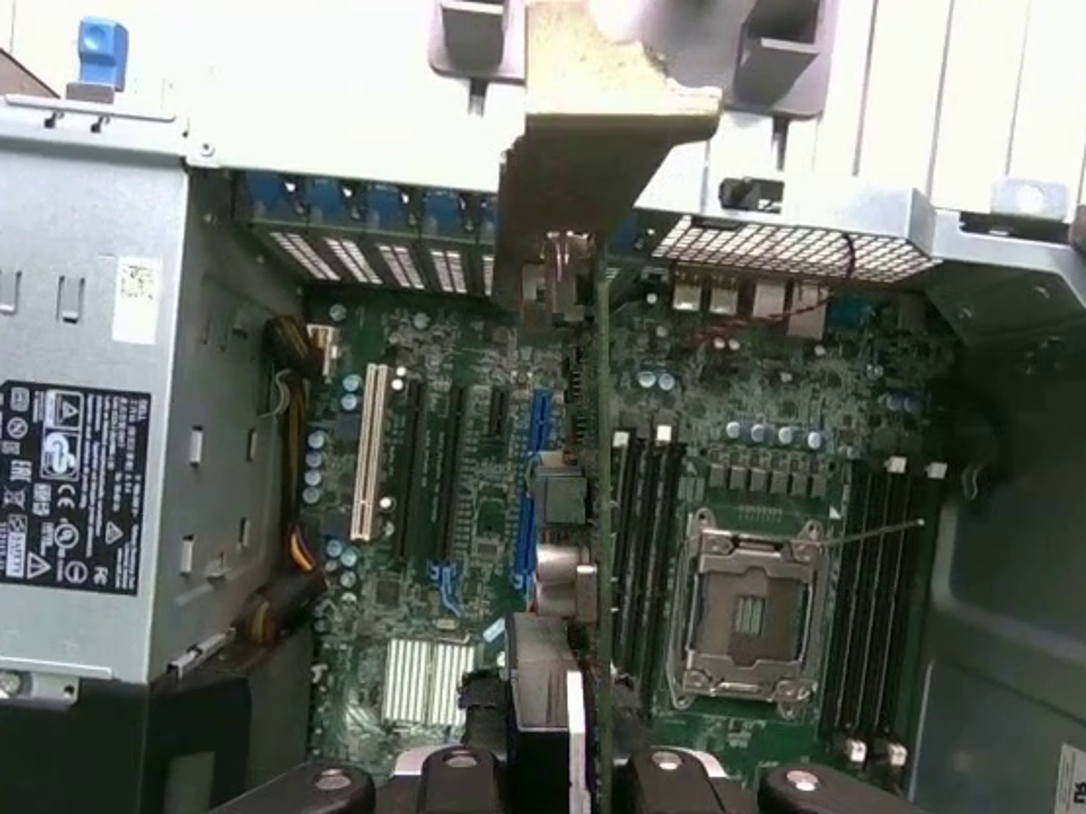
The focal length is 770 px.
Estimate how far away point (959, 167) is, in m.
0.402
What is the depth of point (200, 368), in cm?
26.4
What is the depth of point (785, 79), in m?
0.380
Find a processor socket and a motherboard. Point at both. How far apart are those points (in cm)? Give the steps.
Processor socket: pixel (750, 591), depth ≈ 38.7 cm
Motherboard: pixel (775, 474), depth ≈ 38.4 cm
Difference across the image ≈ 6.0 cm
Depth difference = 38.7 - 38.4 = 0.3 cm
Straight-line distance = sqrt(difference across the image^2 + depth difference^2) = sqrt(6.0^2 + 0.3^2) = 6.0 cm
